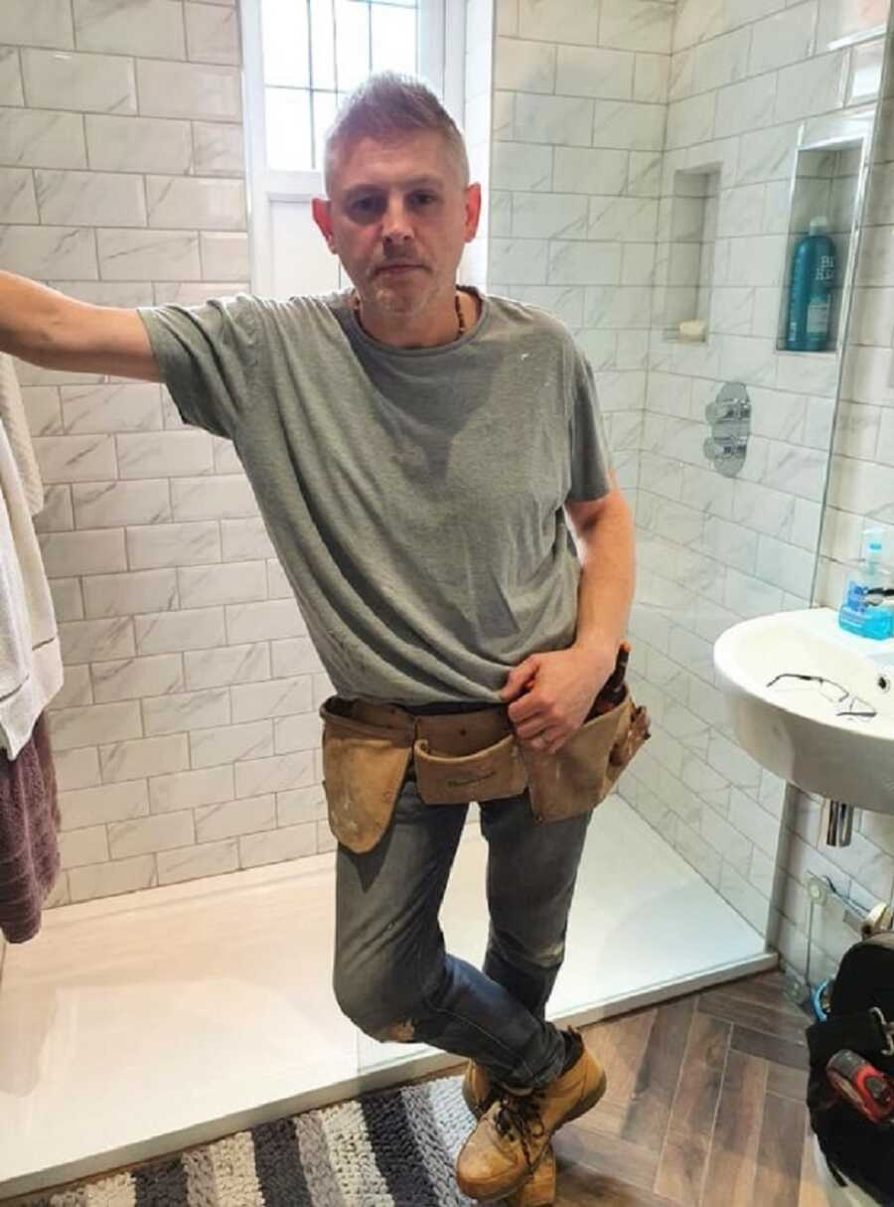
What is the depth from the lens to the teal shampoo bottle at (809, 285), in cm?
180.7
